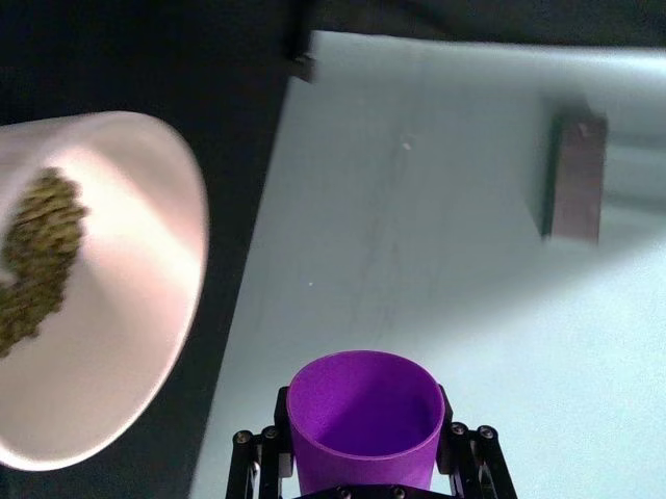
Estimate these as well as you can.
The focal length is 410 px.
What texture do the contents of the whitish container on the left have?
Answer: They look lumpy and granular, like a heap of small pieces.
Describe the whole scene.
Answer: A black gripper at the bottom holds a purple cup above a pale surface. On the left is a whitish, round-rimmed container with small greenish-brown pieces inside, set against a dark area. A brownish block-like object stands towards the upper right.
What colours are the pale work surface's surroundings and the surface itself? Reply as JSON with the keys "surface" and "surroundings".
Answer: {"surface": "pale grey-blue", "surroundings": "black"}
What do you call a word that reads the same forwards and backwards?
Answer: It is called a palindrome.
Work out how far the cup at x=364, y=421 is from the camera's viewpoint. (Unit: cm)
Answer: 16.3
